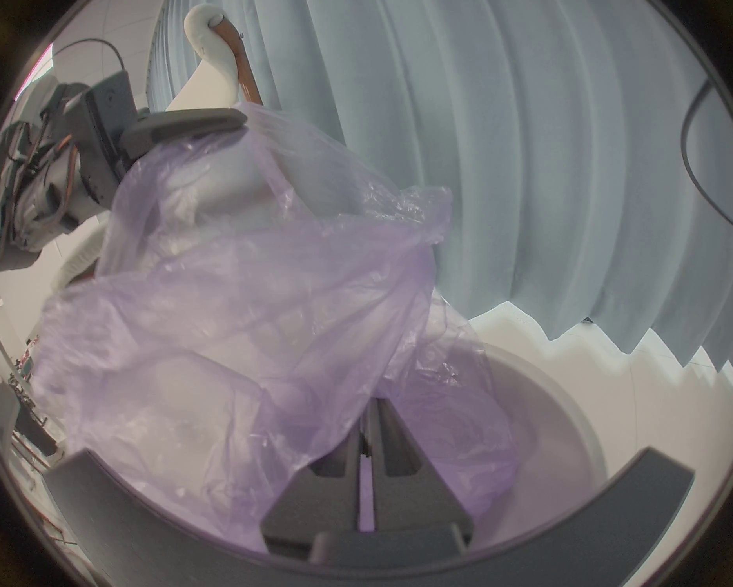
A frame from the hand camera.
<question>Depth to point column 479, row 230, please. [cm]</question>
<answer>I'd say 32.8 centimeters.</answer>
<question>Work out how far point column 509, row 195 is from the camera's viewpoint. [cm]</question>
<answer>28.3 centimeters from the camera.</answer>
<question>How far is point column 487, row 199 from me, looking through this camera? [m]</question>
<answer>It's about 0.289 meters away.</answer>
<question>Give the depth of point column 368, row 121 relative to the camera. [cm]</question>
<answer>Depth: 30.9 centimeters.</answer>
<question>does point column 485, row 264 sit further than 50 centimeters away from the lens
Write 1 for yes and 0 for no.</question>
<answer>0</answer>
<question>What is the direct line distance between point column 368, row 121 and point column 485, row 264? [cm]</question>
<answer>Straight line: 35.2 centimeters.</answer>
